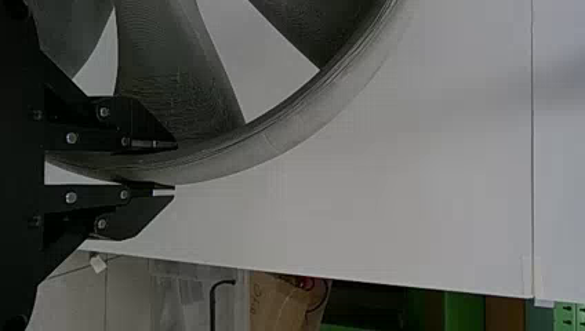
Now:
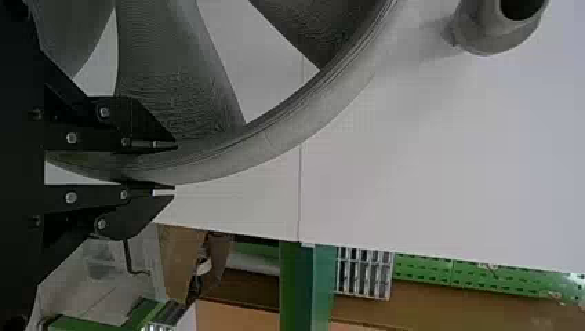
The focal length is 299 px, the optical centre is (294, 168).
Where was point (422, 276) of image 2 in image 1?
out of view
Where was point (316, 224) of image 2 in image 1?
[559, 273]
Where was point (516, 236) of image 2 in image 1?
out of view
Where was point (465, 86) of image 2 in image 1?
out of view
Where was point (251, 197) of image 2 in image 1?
[464, 240]
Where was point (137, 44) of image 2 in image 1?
moved
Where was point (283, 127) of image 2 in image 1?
moved
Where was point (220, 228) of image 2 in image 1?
[417, 282]
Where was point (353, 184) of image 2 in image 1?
out of view
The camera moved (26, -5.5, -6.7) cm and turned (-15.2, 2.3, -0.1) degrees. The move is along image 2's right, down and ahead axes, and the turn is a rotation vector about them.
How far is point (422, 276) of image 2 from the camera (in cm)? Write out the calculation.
Match in image 1: out of view, so can't triangulate
Depth by eye ≈ 134.7 cm
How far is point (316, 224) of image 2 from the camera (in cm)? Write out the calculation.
Match in image 1: (559, 273)
Lens distortion: small
Corrected for the turn = (559, 273) rotated by (15.2, -2.3, 0.1) degrees = (525, 188)
Shift in x = 525 − 316 = 209 px
Pixels from centre = 525 − 294 = 231 px
Depth = (focal length × move right − pixels from centre × move ahead) ÷ shift = (299 × 26 − 231 × (-6.7)) ÷ 209 = (7774 − (-1547.7)) ÷ 209 = 9321.7 ÷ 209 = 44.6 cm
